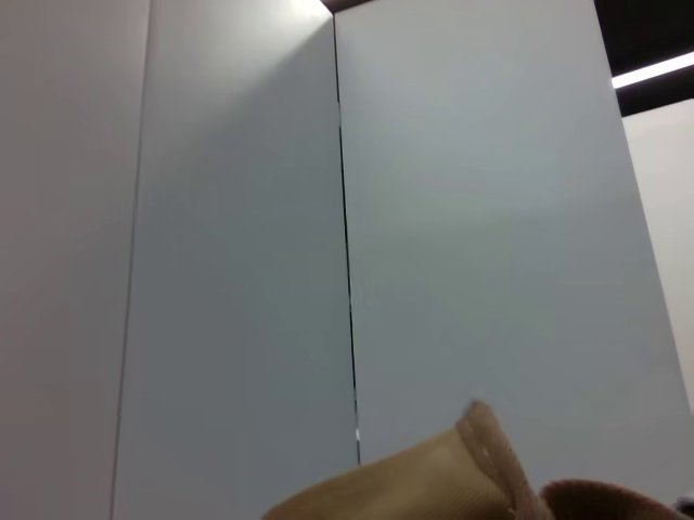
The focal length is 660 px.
**For the point at (156, 53) and the point at (272, 335), whose distance to the camera is larger?
a: the point at (156, 53)
b: the point at (272, 335)**
b: the point at (272, 335)

**What is the depth value of the point at (184, 124)?
a: 724 mm
b: 471 mm**
a: 724 mm

**The point at (655, 403) — depth?
a: 179 mm
b: 381 mm
c: 1735 mm
d: 813 mm**
d: 813 mm

**For the point at (206, 414) and the point at (398, 44), whose distance to the camera is larger?
a: the point at (206, 414)
b: the point at (398, 44)**
b: the point at (398, 44)

**Report the point-to-point distance between the point at (206, 414) and the point at (184, 124).
a: 312 mm
b: 481 mm**
a: 312 mm

**Tell me how far it is between the point at (398, 44) and the point at (156, 53).
a: 1066 mm
b: 247 mm
c: 513 mm
d: 119 mm**
c: 513 mm

**What's the range from the camera to the point at (27, 439)?
a: 271 mm
b: 153 mm
c: 480 mm**
c: 480 mm

